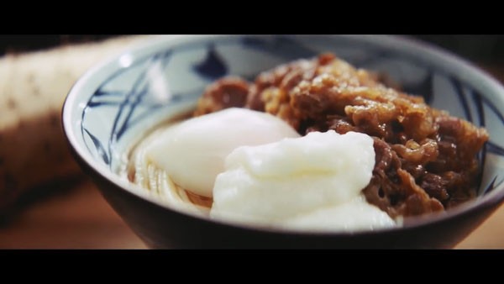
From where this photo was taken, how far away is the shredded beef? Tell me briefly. Roughly 32.0 centimetres from the viewpoint.
